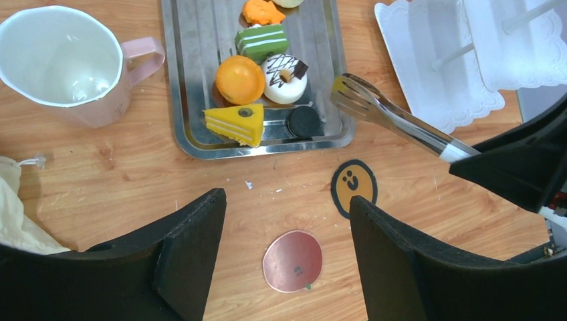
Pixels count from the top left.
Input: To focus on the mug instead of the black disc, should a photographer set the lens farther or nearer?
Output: Nearer
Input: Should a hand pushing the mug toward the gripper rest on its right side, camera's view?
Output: No
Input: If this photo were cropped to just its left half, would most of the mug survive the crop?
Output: Yes
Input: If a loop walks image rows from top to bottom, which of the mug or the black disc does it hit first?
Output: The mug
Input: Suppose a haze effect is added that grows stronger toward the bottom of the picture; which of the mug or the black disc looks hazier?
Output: The black disc
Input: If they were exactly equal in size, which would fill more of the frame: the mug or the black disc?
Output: The mug
